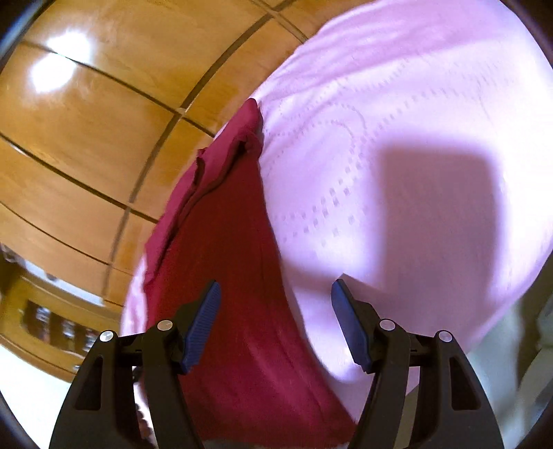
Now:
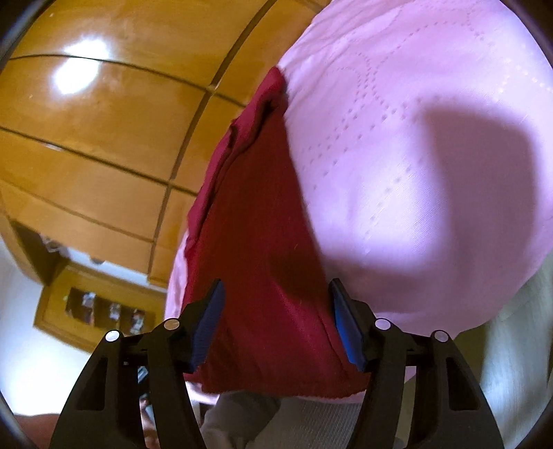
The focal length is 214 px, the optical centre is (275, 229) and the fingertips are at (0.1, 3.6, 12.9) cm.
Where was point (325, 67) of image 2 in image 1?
[309, 115]
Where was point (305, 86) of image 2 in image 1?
[285, 131]
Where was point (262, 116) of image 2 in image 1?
[233, 156]
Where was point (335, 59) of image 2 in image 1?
[322, 107]
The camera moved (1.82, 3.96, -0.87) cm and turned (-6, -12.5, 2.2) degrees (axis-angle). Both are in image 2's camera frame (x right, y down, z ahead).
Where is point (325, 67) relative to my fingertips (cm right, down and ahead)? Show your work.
Same point in image 1: (309, 115)
Lens distortion: too large to triangulate
Depth: about 19.7 cm
Right of the camera: about 5.9 cm
Down from the camera: about -19.5 cm
From the fingertips = (right, down, depth) - fingertips = (5.9, -19.5, 19.7) - (0.1, 3.6, 12.9) = (5.8, -23.1, 6.8) cm
Between the fingers? no
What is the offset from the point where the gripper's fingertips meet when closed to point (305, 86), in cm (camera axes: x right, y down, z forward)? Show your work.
Same point in image 1: (285, 131)
Lens distortion: too large to triangulate
Depth: about 23.0 cm
Right of the camera: about 3.9 cm
Down from the camera: about -18.7 cm
From the fingertips = (right, down, depth) - fingertips = (3.9, -18.7, 23.0) - (0.1, 3.6, 12.9) = (3.8, -22.3, 10.1) cm
Between the fingers? no
